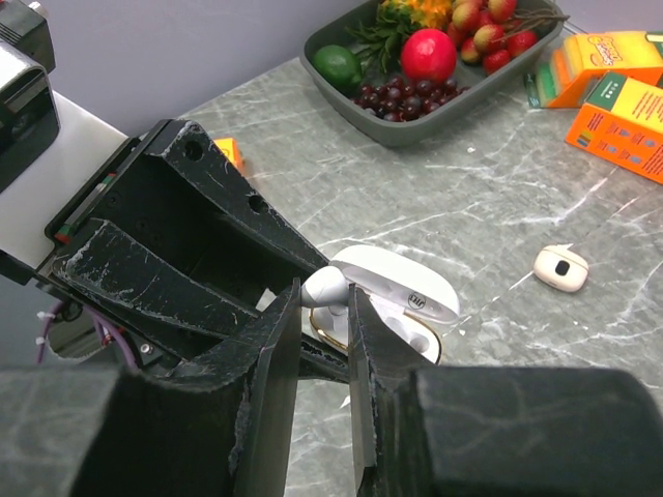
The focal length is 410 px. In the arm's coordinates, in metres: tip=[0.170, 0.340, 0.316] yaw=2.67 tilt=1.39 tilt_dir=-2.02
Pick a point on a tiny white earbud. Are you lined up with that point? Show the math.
Tiny white earbud: pixel (325, 289)
Spot straight below the gripper: (324, 296)
Offset right in the picture ~ 0.001 m
Offset up in the picture ~ 0.000 m
Picture right, in the arm's axes = (cos(yaw), sin(yaw)) = (cos(2.67), sin(2.67)) = (-0.891, 0.454)
Picture up, in the arm's axes = (-sin(yaw), cos(yaw)) = (-0.454, -0.891)
Move = offset right * picture right + offset up * picture up = 0.001 * (-0.891, 0.454) + 0.000 * (-0.454, -0.891) = (-0.001, 0.000) m
Target = tip + move = (0.170, 0.340) + (-0.001, 0.000) = (0.169, 0.340) m
Distance to move = sqrt((-0.001)**2 + 0.000**2) = 0.001 m
Lined up (within 0.02 m)? 0.001 < 0.02, so yes
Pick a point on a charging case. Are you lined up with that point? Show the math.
Charging case: pixel (408, 294)
Spot straight below the gripper: (324, 296)
Offset right in the picture ~ 0.030 m
Offset up in the picture ~ 0.004 m
Picture right, in the arm's axes = (cos(yaw), sin(yaw)) = (cos(2.67), sin(2.67)) = (-0.891, 0.454)
Picture up, in the arm's axes = (-sin(yaw), cos(yaw)) = (-0.454, -0.891)
Move = offset right * picture right + offset up * picture up = 0.030 * (-0.891, 0.454) + 0.004 * (-0.454, -0.891) = (-0.029, 0.010) m
Target = tip + move = (0.170, 0.340) + (-0.029, 0.010) = (0.141, 0.350) m
Distance to move = sqrt((-0.029)**2 + 0.010**2) = 0.031 m
Lined up (within 0.02 m)? 0.031 >= 0.02, so no
